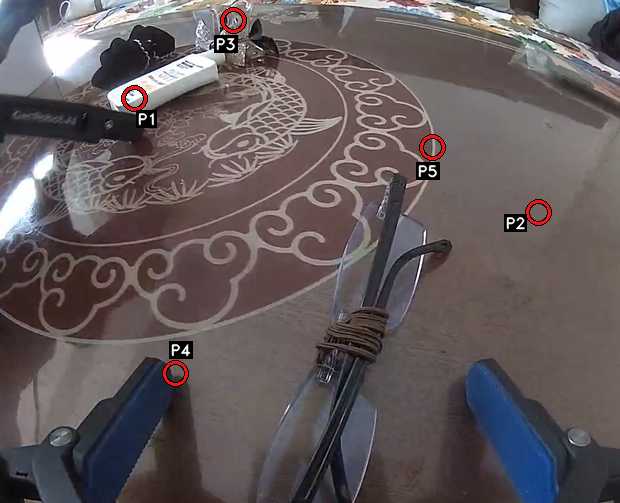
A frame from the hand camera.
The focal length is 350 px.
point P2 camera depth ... 16 centimeters.
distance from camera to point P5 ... 19 centimeters.
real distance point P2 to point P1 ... 27 centimeters.
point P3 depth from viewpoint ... 25 centimeters.
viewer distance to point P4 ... 11 centimeters.
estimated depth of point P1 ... 21 centimeters.
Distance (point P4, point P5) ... 18 centimeters.
